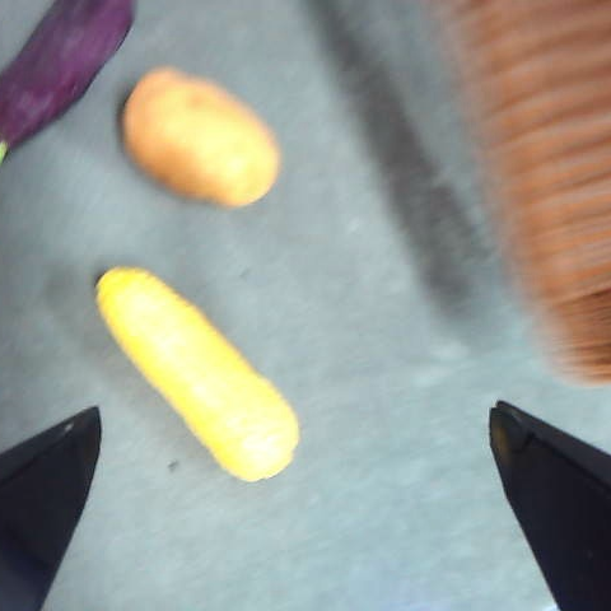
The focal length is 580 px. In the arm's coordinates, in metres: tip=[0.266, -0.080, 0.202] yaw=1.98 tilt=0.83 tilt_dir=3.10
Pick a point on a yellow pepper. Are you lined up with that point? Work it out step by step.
Yellow pepper: pixel (200, 372)
Where the gripper would land if it went straight down: (137, 486)
Offset right in the image ≈ 0.018 m
Offset up in the image ≈ 0.052 m
Image right, in the arm's axes = (cos(yaw), sin(yaw)) = (cos(1.98), sin(1.98)) = (-0.398, 0.917)
Image up, in the arm's axes = (-sin(yaw), cos(yaw)) = (-0.917, -0.398)
Move = offset right × image right + offset up × image up = 0.018 × (-0.398, 0.917) + 0.052 × (-0.917, -0.398) = (-0.055, -0.004) m
Target = tip + move = (0.266, -0.080) + (-0.055, -0.004) = (0.211, -0.084) m
Distance to move = √((-0.055)² + (-0.004)²) = 0.055 m
Lined up (within 0.02 m)? 0.055 ≥ 0.02, so no
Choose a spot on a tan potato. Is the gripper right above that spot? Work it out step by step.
Tan potato: pixel (200, 139)
Where the gripper would land if it went straight down: (137, 486)
Offset right in the image ≈ 0.007 m
Offset up in the image ≈ 0.177 m
Image right, in the arm's axes = (cos(yaw), sin(yaw)) = (cos(1.98), sin(1.98)) = (-0.398, 0.917)
Image up, in the arm's axes = (-sin(yaw), cos(yaw)) = (-0.917, -0.398)
Move = offset right × image right + offset up × image up = 0.007 × (-0.398, 0.917) + 0.177 × (-0.917, -0.398) = (-0.165, -0.064) m
Target = tip + move = (0.266, -0.080) + (-0.165, -0.064) = (0.101, -0.144) m
Distance to move = √((-0.165)² + (-0.064)²) = 0.177 m
Lined up (within 0.02 m)? 0.177 ≥ 0.02, so no
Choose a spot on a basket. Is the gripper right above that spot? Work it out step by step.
Basket: pixel (593, 178)
Where the gripper would land if it went straight down: (137, 486)
Offset right in the image ≈ 0.250 m
Offset up in the image ≈ 0.186 m
Image right, in the arm's axes = (cos(yaw), sin(yaw)) = (cos(1.98), sin(1.98)) = (-0.398, 0.917)
Image up, in the arm's axes = (-sin(yaw), cos(yaw)) = (-0.917, -0.398)
Move = offset right × image right + offset up × image up = 0.250 × (-0.398, 0.917) + 0.186 × (-0.917, -0.398) = (-0.270, 0.155) m
Target = tip + move = (0.266, -0.080) + (-0.270, 0.155) = (-0.004, 0.075) m
Distance to move = √((-0.270)² + 0.155²) = 0.311 m
Lined up (within 0.02 m)? 0.311 ≥ 0.02, so no
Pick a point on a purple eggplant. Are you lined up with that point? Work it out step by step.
Purple eggplant: pixel (47, 77)
Where the gripper would land if it went straight down: (137, 486)
Offset right in the image ≈ -0.073 m
Offset up in the image ≈ 0.206 m
Image right, in the arm's axes = (cos(yaw), sin(yaw)) = (cos(1.98), sin(1.98)) = (-0.398, 0.917)
Image up, in the arm's axes = (-sin(yaw), cos(yaw)) = (-0.917, -0.398)
Move = offset right × image right + offset up × image up = -0.073 × (-0.398, 0.917) + 0.206 × (-0.917, -0.398) = (-0.160, -0.149) m
Target = tip + move = (0.266, -0.080) + (-0.160, -0.149) = (0.106, -0.229) m
Distance to move = √((-0.160)² + (-0.149)²) = 0.219 m
Lined up (within 0.02 m)? 0.219 ≥ 0.02, so no
